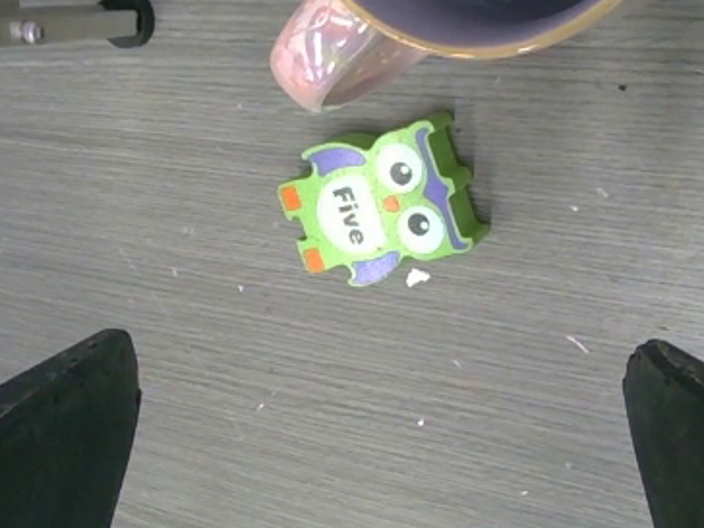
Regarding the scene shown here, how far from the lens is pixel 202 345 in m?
0.384

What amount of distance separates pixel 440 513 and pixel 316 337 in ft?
0.300

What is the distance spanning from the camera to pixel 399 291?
1.077 ft

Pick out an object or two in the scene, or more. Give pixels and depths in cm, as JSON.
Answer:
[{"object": "green owl toy", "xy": [383, 202], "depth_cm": 29.8}, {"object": "table", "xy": [380, 360], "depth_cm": 34.3}]

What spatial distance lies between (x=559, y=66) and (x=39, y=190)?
0.823ft

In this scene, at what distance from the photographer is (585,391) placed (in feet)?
1.005

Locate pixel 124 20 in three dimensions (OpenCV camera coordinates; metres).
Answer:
(-0.087, -0.094, 0.327)

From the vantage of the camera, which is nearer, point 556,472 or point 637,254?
point 637,254

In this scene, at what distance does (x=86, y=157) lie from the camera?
1.243 feet

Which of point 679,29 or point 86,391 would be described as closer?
point 86,391

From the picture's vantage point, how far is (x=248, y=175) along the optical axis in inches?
13.50

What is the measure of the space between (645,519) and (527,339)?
83 millimetres

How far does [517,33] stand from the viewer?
0.165 metres

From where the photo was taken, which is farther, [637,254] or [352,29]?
[637,254]

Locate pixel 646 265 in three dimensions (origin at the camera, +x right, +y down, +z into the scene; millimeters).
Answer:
(101, 1, 281)

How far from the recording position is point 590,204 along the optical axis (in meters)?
0.283

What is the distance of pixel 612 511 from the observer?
1.041ft

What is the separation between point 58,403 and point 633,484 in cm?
25.0
